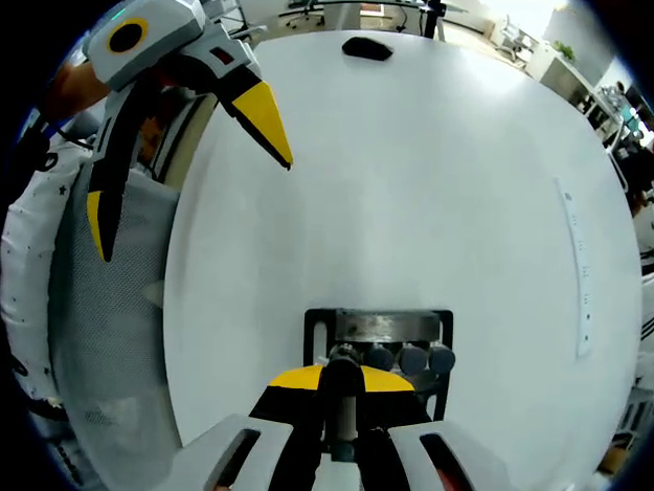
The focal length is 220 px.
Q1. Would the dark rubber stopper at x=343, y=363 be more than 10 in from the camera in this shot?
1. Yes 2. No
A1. 2

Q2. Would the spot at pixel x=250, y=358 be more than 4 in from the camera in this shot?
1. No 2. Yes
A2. 2

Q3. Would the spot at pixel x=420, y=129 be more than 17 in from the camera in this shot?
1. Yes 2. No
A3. 2

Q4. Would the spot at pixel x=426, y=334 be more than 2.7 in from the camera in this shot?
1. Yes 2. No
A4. 1

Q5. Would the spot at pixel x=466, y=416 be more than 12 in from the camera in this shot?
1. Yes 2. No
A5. 2

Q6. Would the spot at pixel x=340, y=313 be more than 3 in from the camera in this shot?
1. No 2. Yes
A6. 2

